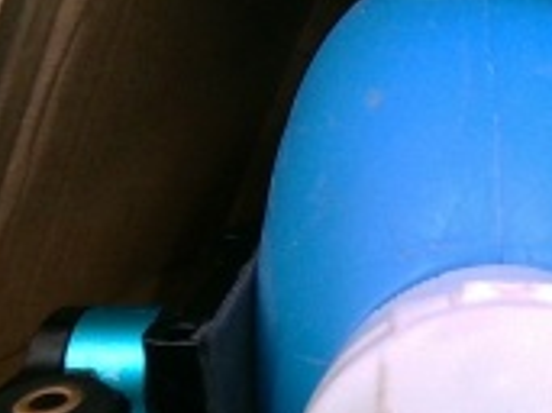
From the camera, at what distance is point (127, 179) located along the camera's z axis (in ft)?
0.460

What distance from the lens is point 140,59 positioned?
0.124 meters

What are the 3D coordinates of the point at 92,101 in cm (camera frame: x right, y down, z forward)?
(-2.6, -1.5, 11.3)

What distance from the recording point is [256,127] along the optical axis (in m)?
0.223

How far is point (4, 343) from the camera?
0.119 m

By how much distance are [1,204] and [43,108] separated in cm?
1.4

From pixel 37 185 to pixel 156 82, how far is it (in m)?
0.037

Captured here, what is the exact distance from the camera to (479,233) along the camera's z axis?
0.069 m

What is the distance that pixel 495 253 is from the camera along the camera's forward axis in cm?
6.8

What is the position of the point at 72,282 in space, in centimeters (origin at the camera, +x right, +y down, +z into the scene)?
(-3.6, 1.4, 13.5)

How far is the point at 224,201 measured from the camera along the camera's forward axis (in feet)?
0.729

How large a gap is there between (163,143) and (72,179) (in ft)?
0.117

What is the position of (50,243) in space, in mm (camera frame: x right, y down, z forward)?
(-35, 6, 119)

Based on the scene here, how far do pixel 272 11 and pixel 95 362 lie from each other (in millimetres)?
125

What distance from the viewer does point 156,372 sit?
77mm

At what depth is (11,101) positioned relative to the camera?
9.2 centimetres
